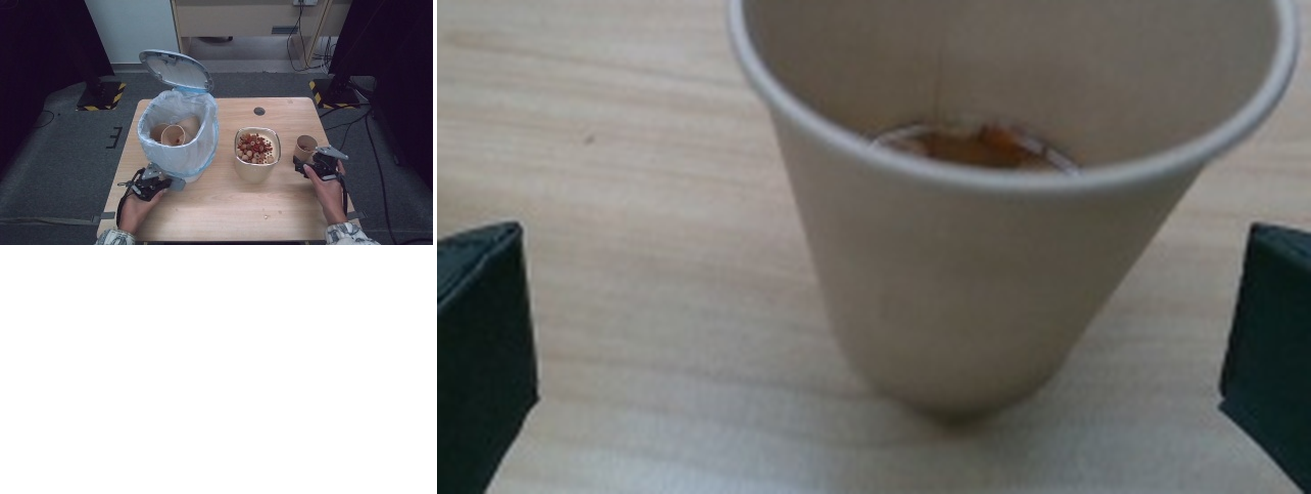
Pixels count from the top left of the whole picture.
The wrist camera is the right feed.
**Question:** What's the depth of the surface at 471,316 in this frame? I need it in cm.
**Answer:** 7.2 cm

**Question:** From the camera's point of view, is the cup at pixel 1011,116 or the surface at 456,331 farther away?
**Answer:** the cup at pixel 1011,116

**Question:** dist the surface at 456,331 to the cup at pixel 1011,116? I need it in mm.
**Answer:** 122 mm

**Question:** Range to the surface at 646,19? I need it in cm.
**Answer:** 22.8 cm

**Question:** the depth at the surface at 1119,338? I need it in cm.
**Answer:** 16.7 cm

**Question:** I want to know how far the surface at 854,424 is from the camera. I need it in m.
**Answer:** 0.155 m

